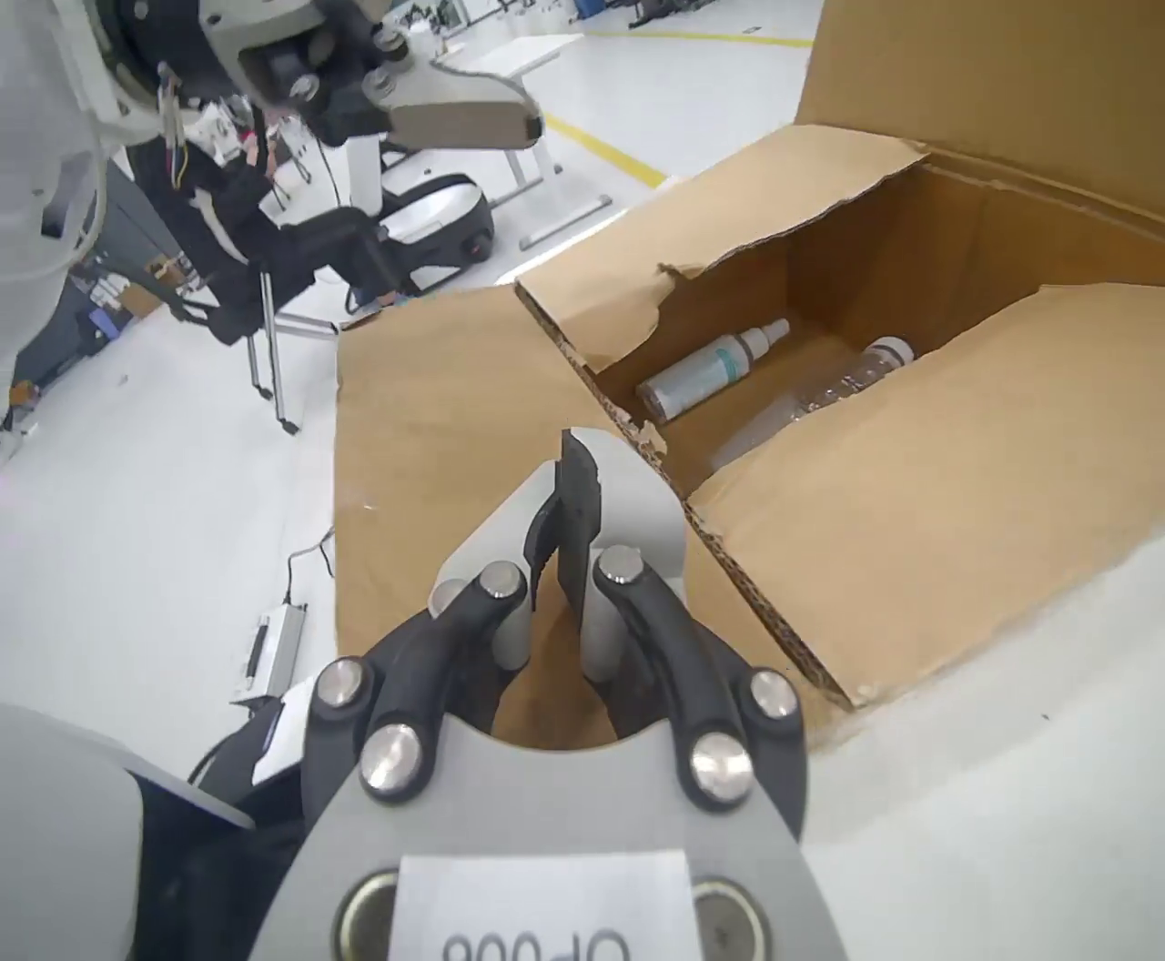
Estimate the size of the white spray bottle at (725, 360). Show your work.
Physical size ≈ 14.3 cm
Opposite edges: (646, 407), (789, 323)
Size in pixels = √((789 - 646)² + (407 - 323)²) = 166 px
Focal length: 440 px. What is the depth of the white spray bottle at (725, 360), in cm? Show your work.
Distance from the camera = focal length × physical size / size in pixels = 440 × 14.3 / 166 = 37.9 cm
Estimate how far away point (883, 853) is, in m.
0.192
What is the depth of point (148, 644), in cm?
139.2
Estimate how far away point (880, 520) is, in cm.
14.0
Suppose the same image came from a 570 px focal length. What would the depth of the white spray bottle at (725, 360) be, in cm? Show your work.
Distance from the camera = focal length × physical size / size in pixels = 570 × 14.3 / 166 = 49.1 cm
